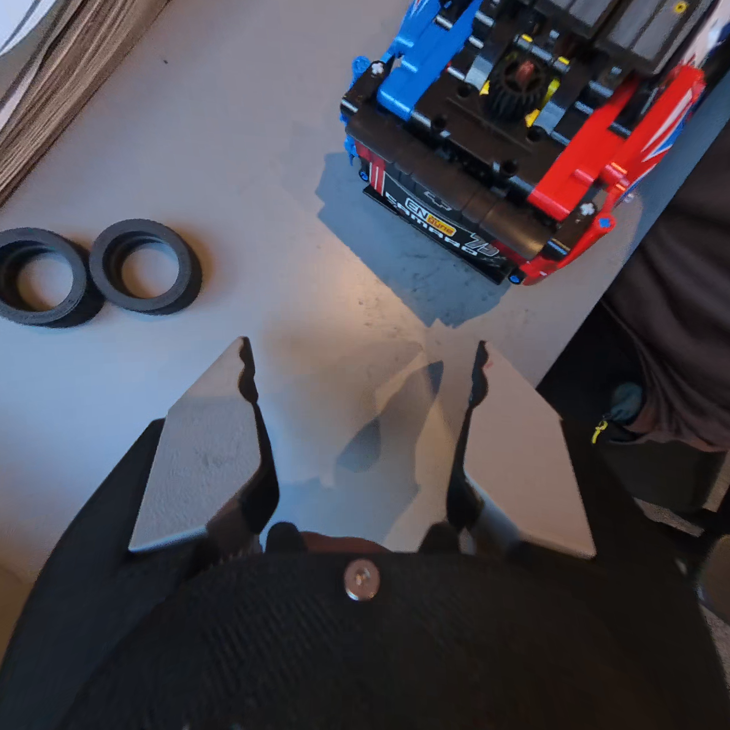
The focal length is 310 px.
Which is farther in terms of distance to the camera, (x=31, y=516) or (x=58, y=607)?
(x=31, y=516)

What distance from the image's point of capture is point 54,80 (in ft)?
0.429

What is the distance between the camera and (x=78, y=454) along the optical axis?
149mm

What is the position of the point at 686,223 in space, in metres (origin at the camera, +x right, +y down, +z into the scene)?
(0.242, -0.107, 0.230)

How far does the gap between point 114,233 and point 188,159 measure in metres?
0.053

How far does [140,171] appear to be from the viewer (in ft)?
0.495

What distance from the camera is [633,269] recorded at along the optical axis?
268 millimetres

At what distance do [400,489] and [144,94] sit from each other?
24.4cm

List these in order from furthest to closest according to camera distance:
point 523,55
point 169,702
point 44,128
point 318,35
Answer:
1. point 318,35
2. point 44,128
3. point 523,55
4. point 169,702

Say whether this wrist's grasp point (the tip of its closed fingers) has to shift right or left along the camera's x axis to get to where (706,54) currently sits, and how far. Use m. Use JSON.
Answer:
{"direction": "right", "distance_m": 0.140}

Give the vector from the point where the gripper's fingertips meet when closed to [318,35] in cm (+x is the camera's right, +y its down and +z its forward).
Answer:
(-2.5, -16.1, 1.2)

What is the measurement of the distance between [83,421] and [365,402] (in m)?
0.140

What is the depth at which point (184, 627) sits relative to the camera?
45mm

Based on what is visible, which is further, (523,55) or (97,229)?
(97,229)

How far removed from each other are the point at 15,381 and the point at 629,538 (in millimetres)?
232

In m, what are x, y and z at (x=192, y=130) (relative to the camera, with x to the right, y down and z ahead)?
(-0.087, -0.118, 0.155)

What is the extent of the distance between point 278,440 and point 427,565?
12.9 cm

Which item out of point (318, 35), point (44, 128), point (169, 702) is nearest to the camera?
point (169, 702)

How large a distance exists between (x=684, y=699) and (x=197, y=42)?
0.268 m

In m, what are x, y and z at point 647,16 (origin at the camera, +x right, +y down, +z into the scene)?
(0.096, -0.118, 0.104)

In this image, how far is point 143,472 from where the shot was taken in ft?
0.233

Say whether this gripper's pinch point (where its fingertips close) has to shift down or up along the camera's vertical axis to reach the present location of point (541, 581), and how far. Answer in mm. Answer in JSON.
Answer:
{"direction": "down", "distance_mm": 52}

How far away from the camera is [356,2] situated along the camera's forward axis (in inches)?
6.57

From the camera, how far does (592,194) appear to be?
12.3 centimetres

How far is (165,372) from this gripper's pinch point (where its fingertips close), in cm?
10.3

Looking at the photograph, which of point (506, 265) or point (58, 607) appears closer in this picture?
point (58, 607)

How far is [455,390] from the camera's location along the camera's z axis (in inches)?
7.22
